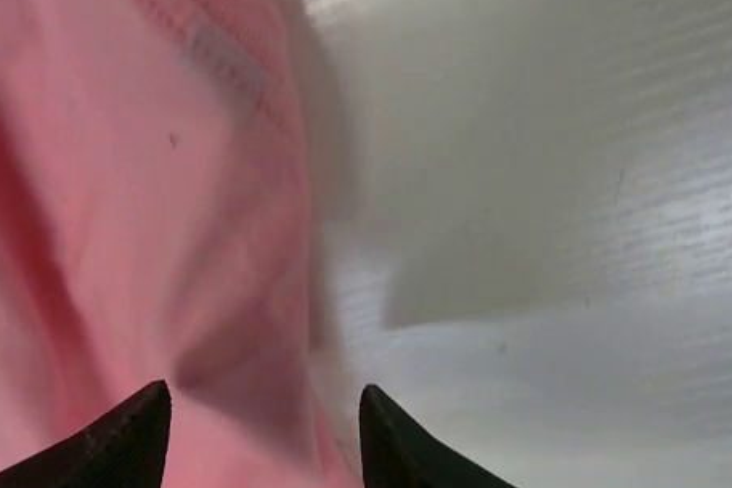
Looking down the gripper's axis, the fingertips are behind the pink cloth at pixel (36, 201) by 4.6 cm.
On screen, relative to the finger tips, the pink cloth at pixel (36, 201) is higher.
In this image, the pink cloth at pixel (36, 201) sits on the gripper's left.
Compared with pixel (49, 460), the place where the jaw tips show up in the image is higher.
